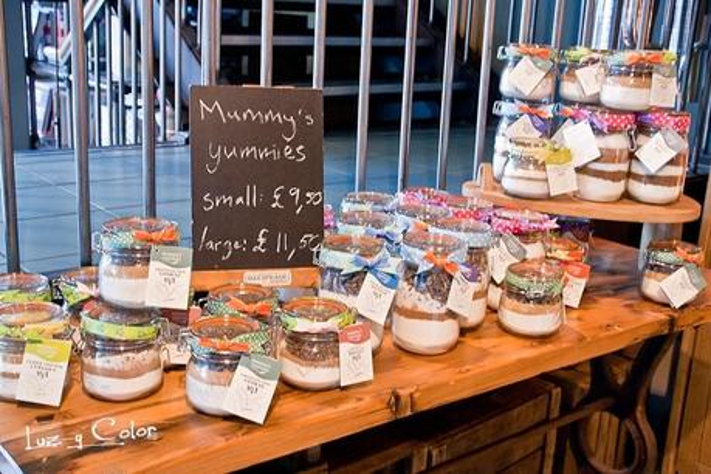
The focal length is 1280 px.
Query: What is the distance between the camera and the surface at (171, 271)?
Result: 1.73 metres
Query: Camera distance of the chalkboard sign?
Result: 1.92 metres
Query: What's the range from the camera to the glass jar at (426, 293)?
Result: 1.83 metres
Query: Which is nearest the camera out of the jar lid at (138, 233) and the surface at (519, 191)?
Result: The jar lid at (138, 233)
Query: Measured from the camera, is the surface at (521, 408) farther than the paper gift tag at (253, 388)? Answer yes or no.
Result: Yes
